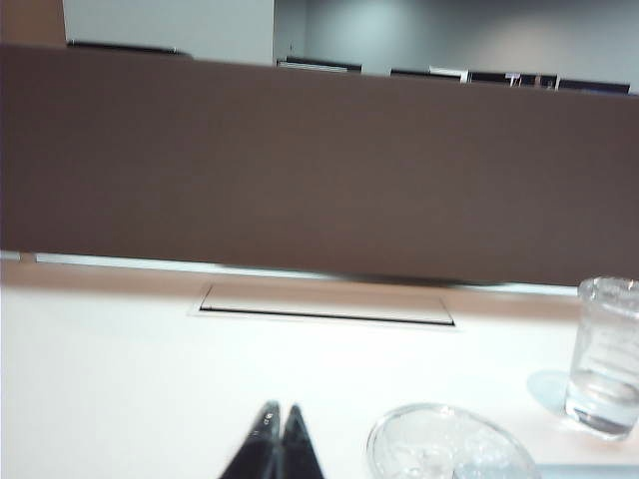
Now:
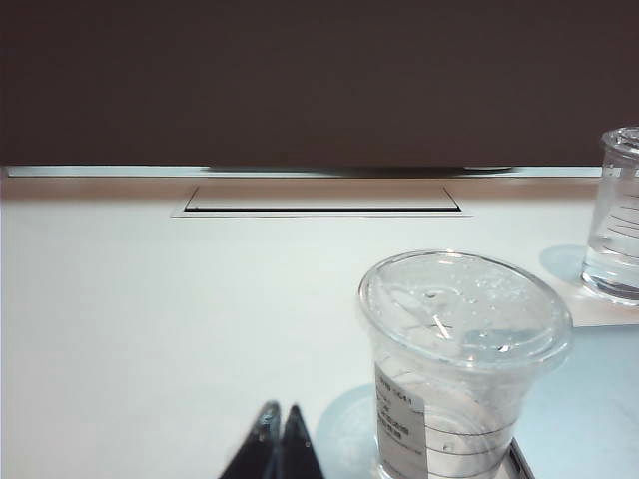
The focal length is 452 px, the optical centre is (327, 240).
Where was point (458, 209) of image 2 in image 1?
[453, 323]
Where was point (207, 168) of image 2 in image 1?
[224, 265]
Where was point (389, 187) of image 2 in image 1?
[390, 294]
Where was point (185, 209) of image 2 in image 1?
[200, 308]
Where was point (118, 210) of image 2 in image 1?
[138, 305]
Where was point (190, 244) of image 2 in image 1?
[203, 347]
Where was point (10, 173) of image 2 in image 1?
[38, 258]
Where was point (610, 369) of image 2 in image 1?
out of view
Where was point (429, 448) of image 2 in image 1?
out of view
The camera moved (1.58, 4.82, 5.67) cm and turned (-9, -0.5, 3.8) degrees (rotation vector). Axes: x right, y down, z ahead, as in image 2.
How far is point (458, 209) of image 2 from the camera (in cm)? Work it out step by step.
Same point in image 1: (453, 323)
Lens distortion: small
Without the rotation = (453, 323) rotated by (9, 0.5, -3.8) degrees = (458, 243)
Disparity in y = 243 - 209 = 34 px
Pixels from centre = 243 - 240 = 3 px
Depth = (focal length × move down - pixels from centre × move ahead) / disparity = (452 × 4.82 - 3 × 5.67) / 34 = (2178.64 - 17.01) / 34 = 2161.63 / 34 = 63.6 cm
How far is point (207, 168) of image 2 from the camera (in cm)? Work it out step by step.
Same point in image 1: (224, 265)
Lens distortion: small
Without the rotation = (224, 265) rotated by (9, 0.5, -3.8) degrees = (227, 201)
Disparity in y = 201 - 168 = 33 px
Pixels from centre = 201 - 240 = -39 px
Depth = (focal length × move down - pixels from centre × move ahead) / disparity = (452 × 4.82 - (-39) × 5.67) / 33 = (2178.64 - (-221.13)) / 33 = 2399.77 / 33 = 72.7 cm
